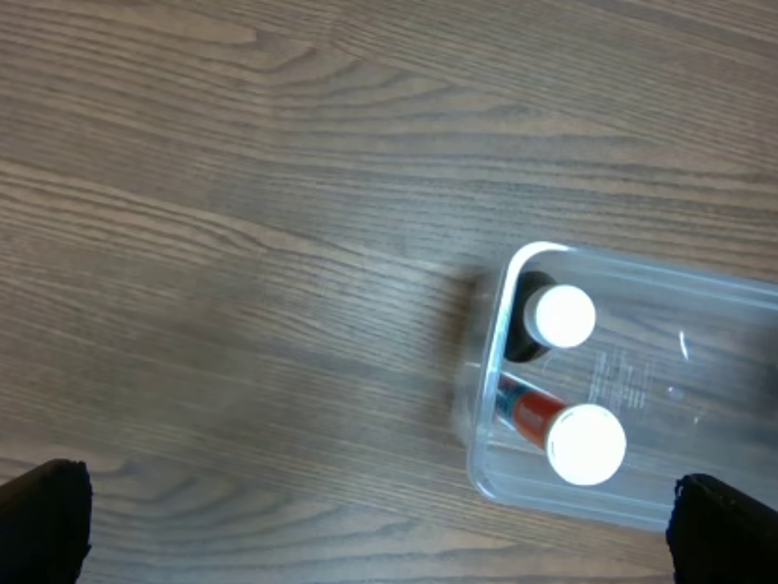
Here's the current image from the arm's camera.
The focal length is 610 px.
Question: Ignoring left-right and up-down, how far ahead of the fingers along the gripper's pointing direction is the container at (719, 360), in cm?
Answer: The container: 27.9 cm.

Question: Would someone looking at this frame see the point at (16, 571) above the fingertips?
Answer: No.

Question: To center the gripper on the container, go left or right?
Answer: It's right for the container.

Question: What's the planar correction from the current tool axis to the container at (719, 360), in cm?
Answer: It's 23.4 cm to the right and 16.0 cm down.

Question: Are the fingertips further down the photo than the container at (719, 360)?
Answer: Yes.

